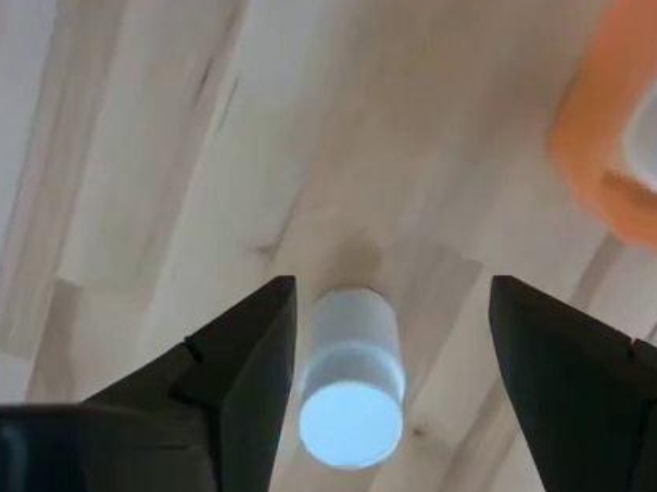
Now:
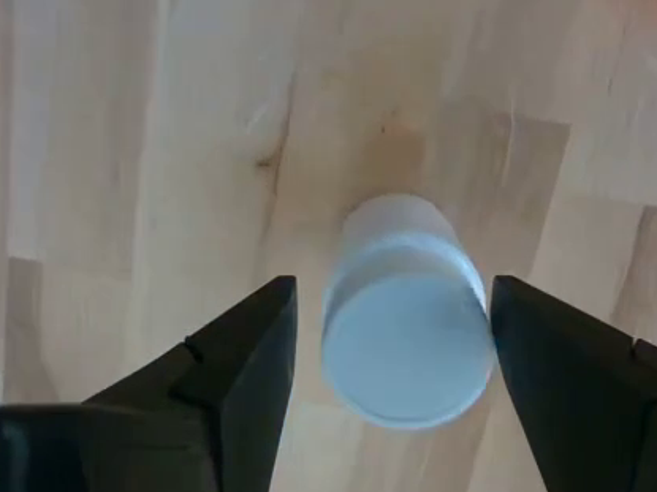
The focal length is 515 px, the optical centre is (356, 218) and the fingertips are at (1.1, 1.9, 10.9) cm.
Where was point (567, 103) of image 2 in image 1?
[484, 248]
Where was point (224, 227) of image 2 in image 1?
[226, 288]
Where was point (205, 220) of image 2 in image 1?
[212, 281]
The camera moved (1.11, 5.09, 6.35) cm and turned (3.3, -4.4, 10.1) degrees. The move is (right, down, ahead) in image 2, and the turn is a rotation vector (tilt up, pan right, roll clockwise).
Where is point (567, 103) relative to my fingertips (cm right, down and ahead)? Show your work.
In image 1: (484, 248)
Lens distortion: small
Corrected for the turn = (484, 248) rotated by (-3.3, 4.4, -10.1) degrees = (533, 252)
Shift in y = 252 - 103 = 149 px
Pixels from centre = 252 - 218 = 34 px
Depth = (focal length * move down - pixels from centre * move ahead) / shift = (515 * 5.09 - 34 * 6.35) / 149 = (2621.35 - 215.9) / 149 = 2405.45 / 149 = 16.1 cm
Right of the camera = (x - centre x) * depth / focal length = (567 - 356) * 16.1 / 515 = 6.6 cm
Down from the camera = (y - centre y) * depth / focal length = (103 - 218) * 16.1 / 515 = -3.6 cm
Offset = (right, down, depth) - fingertips = (6.6, -3.6, 16.1) - (1.1, 1.9, 10.9) = (5.5, -5.5, 5.2) cm
Would the fingertips close on that exact spot? no
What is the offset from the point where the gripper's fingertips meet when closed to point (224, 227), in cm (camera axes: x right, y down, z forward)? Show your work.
In image 1: (226, 288)
Lens distortion: small
Corrected for the turn = (226, 288) rotated by (-3.3, 4.4, -10.1) degrees = (283, 335)
Shift in y = 335 - 227 = 108 px
Pixels from centre = 335 - 218 = 117 px
Depth = (focal length * move down - pixels from centre * move ahead) / shift = (515 * 5.09 - 117 * 6.35) / 108 = (2621.35 - 742.95) / 108 = 1878.4 / 108 = 17.4 cm
Right of the camera = (x - centre x) * depth / focal length = (224 - 356) * 17.4 / 515 = -4.5 cm
Down from the camera = (y - centre y) * depth / focal length = (227 - 218) * 17.4 / 515 = 0.3 cm
Offset = (right, down, depth) - fingertips = (-4.5, 0.3, 17.4) - (1.1, 1.9, 10.9) = (-5.6, -1.6, 6.5) cm
Would the fingertips close on that exact spot? no
